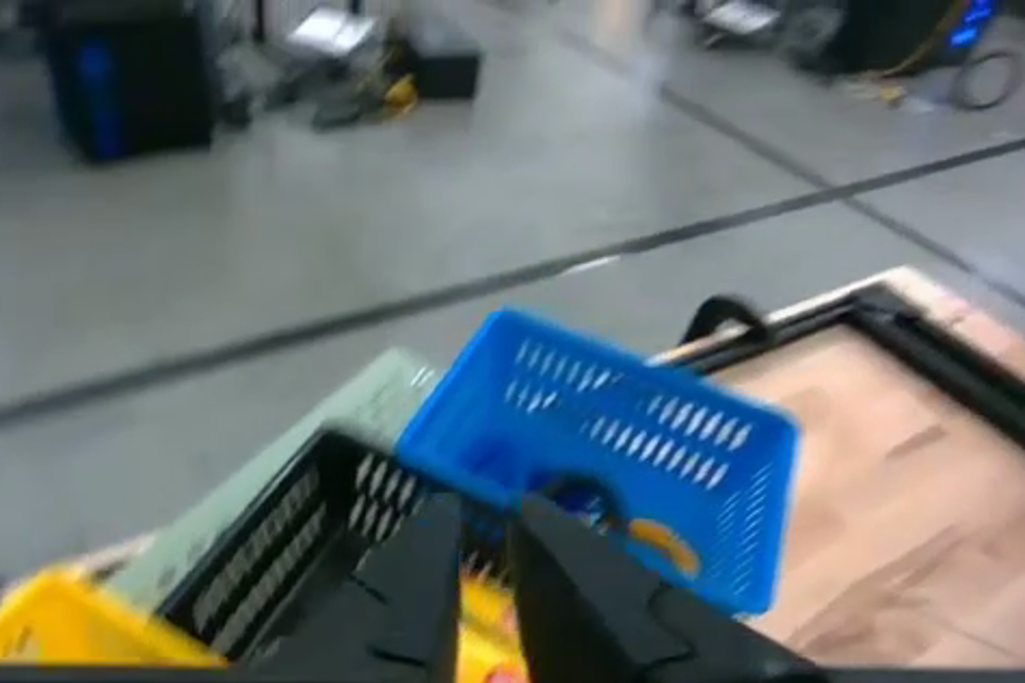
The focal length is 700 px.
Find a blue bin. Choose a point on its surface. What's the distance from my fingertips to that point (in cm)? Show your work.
Where the fingertips would meet: pixel (488, 518), depth ≈ 11.0 cm
Blue bin: pixel (550, 407), depth ≈ 36.6 cm
Ahead = object depth - fingertip depth = 36.6 - 11.0 = 25.6 cm
Right of the fingertips ≈ 5.6 cm
Down from the fingertips ≈ -1.3 cm
Straight-line distance = sqrt(ahead^2 + right^2 + down^2) = sqrt(25.6^2 + 5.6^2 + (-1.3)^2) = 26.2 cm
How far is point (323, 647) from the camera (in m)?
0.064
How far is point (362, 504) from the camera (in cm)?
31.0
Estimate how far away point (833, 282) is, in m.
2.457
